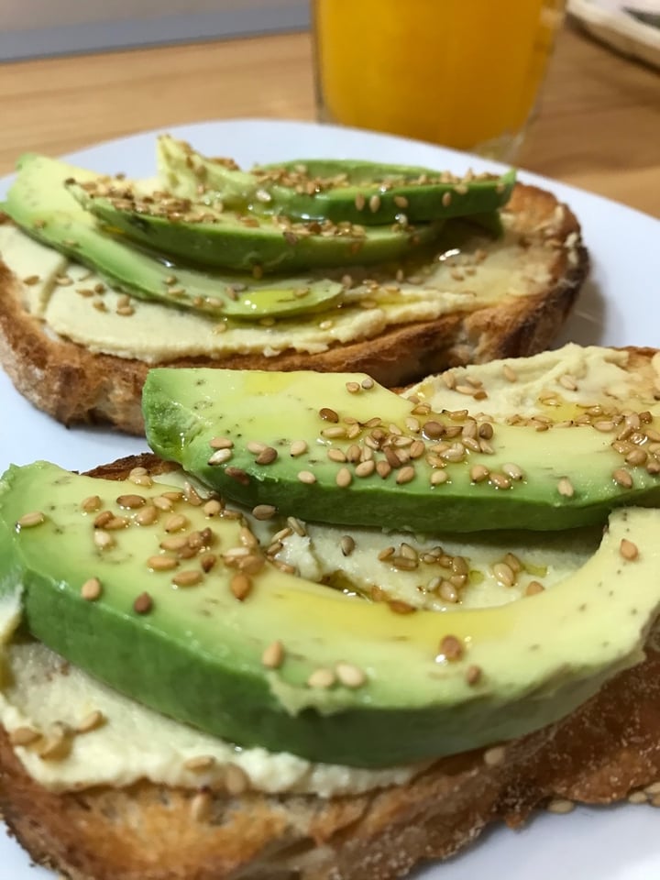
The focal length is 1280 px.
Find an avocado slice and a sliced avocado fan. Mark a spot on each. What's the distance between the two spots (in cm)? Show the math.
Avocado slice: pixel (242, 234), depth ≈ 26.9 cm
Sliced avocado fan: pixel (331, 188), depth ≈ 28.9 cm
Gap across the image ≈ 2.3 cm
Depth gap = 28.9 − 26.9 = 2.0 cm
Straight-line distance = √(gap across the image² + depth gap²) = √(2.3² + 2.0²) = 3.0 cm
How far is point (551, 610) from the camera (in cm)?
20.1
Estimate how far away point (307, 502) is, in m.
0.216
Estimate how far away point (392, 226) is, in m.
0.285
